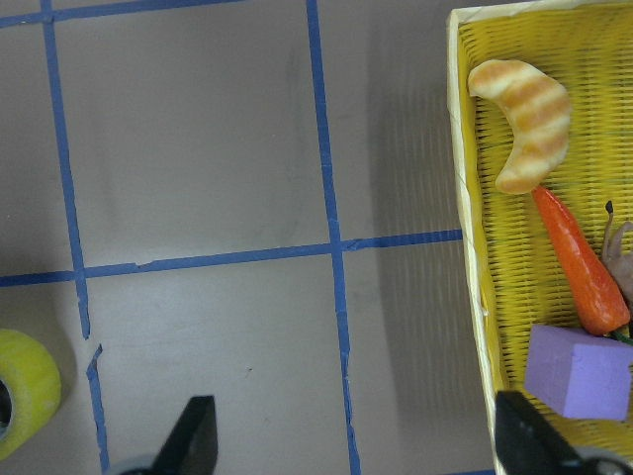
Q1. Checking: how far is the point at column 355, row 311 from my camera right now? Give it in m. Roughly is fine.
A1. 0.43 m

Q2. depth from camera for the point at column 7, row 149
Give it in m. Roughly is fine.
A2. 0.42 m

Q3. What's the z-distance of the point at column 355, row 210 from the camera? Give it in m. Roughly is fine.
A3. 0.42 m

Q4. Please tell me the depth of the point at column 358, row 387 as seen from the camera. Give it in m. Roughly is fine.
A4. 0.44 m

Q5. I want to know how far the point at column 610, row 198 is from the point at column 358, row 387. Give it in m. Roughly is fine.
A5. 0.29 m

